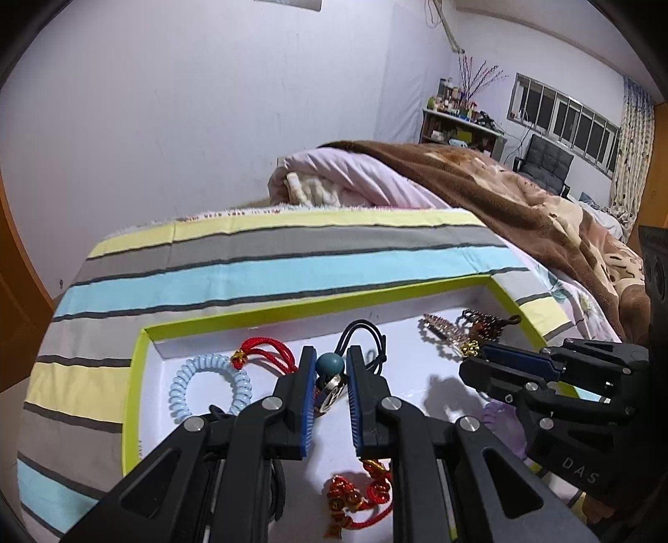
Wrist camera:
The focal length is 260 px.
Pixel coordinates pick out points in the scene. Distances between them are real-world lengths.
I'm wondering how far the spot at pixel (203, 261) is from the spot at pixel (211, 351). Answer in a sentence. A straight line from the spot at pixel (211, 351) to the spot at pixel (203, 261) would be 110 mm long.
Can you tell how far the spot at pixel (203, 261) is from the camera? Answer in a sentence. From the lens, the spot at pixel (203, 261) is about 227 mm away.
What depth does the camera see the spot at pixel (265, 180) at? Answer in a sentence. Looking through the camera, the spot at pixel (265, 180) is about 1231 mm away.
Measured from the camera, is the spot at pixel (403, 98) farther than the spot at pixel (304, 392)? yep
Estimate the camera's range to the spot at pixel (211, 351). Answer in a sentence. The depth at the spot at pixel (211, 351) is 151 mm.
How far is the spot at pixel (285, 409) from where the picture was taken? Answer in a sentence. The spot at pixel (285, 409) has a depth from the camera of 77 mm.
